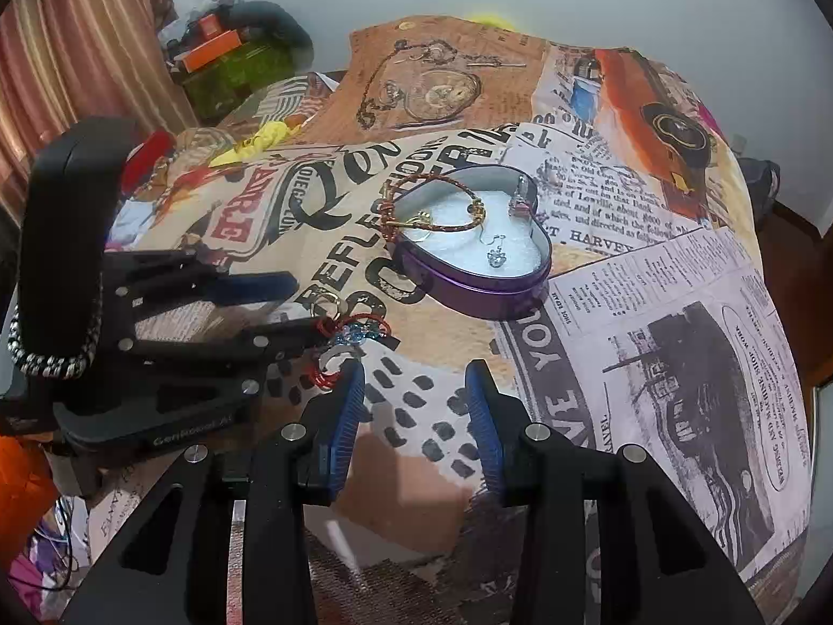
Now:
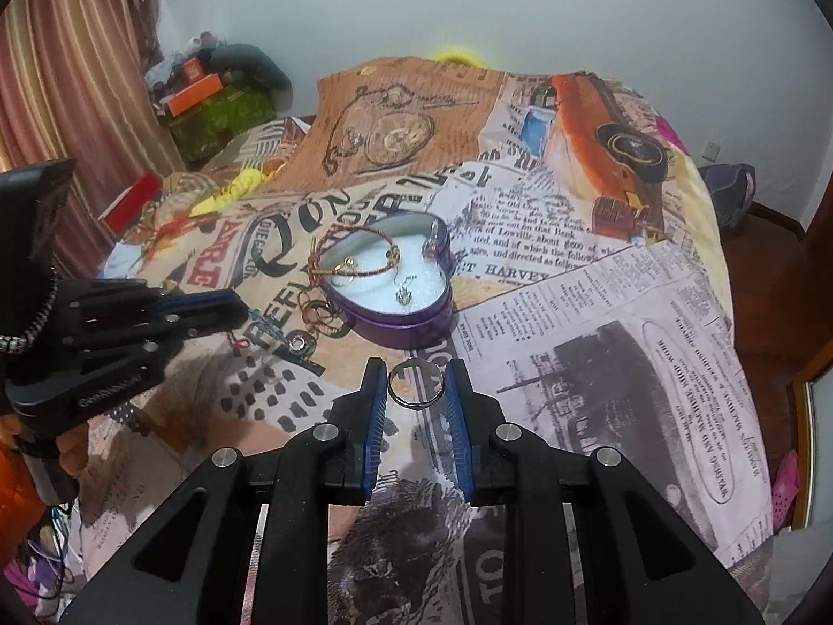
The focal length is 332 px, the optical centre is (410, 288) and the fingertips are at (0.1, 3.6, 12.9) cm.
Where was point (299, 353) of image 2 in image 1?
[365, 321]
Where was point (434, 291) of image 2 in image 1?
[528, 254]
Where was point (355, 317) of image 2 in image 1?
[440, 278]
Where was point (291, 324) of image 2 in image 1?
[353, 285]
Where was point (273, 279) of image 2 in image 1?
[322, 232]
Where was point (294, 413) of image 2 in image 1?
[369, 397]
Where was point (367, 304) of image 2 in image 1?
[456, 263]
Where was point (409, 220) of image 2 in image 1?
[487, 174]
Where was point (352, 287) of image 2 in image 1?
[433, 243]
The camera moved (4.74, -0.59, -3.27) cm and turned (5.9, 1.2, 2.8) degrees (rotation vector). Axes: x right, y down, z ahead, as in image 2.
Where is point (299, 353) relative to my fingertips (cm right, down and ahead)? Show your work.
Same point in image 1: (365, 321)
Lens distortion: too large to triangulate
Depth by eye ≈ 21.3 cm
Right of the camera ≈ -7.5 cm
Down from the camera ≈ 4.4 cm
Offset = (right, down, depth) - fingertips = (-7.5, 4.4, 21.3) - (0.1, 3.6, 12.9) = (-7.6, 0.8, 8.4) cm
Between the fingers? no
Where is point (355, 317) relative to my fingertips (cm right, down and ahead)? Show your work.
Same point in image 1: (440, 278)
Lens distortion: small
With the camera's turn undone = (440, 278) rotated by (-5.9, -1.2, -2.8) degrees = (433, 311)
Shift in x = 433 - 355 = 78 px
Pixels from centre = 433 - 410 = 23 px
Depth = (focal length · move right - pixels from centre · move ahead) / shift = (332 · 4.74 - 23 · (-3.27)) / 78 = (1573.68 - (-75.21)) / 78 = 1648.89 / 78 = 21.1 cm
Right of the camera = (x - centre x) · depth / focal length = (355 - 410) · 21.1 / 332 = -3.5 cm
Down from the camera = (y - centre y) · depth / focal length = (317 - 288) · 21.1 / 332 = 1.8 cm
Offset = (right, down, depth) - fingertips = (-3.5, 1.8, 21.1) - (0.1, 3.6, 12.9) = (-3.6, -1.8, 8.2) cm
Between the fingers? no
